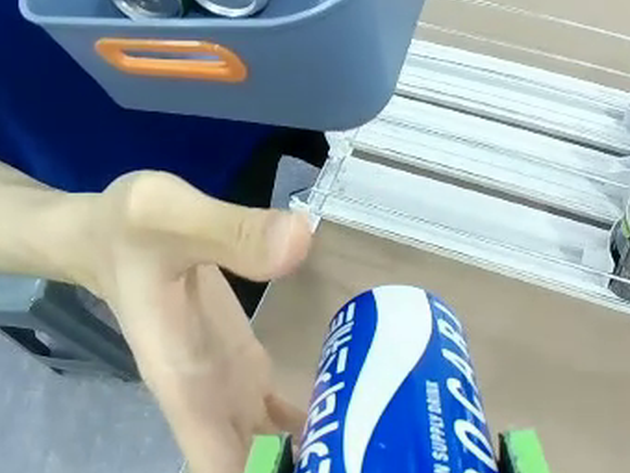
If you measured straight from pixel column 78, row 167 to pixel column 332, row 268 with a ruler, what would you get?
0.246 metres
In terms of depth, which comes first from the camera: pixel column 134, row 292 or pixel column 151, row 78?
Pixel column 134, row 292
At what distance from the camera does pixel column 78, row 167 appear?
0.576 metres
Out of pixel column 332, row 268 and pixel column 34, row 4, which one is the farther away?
Pixel column 332, row 268
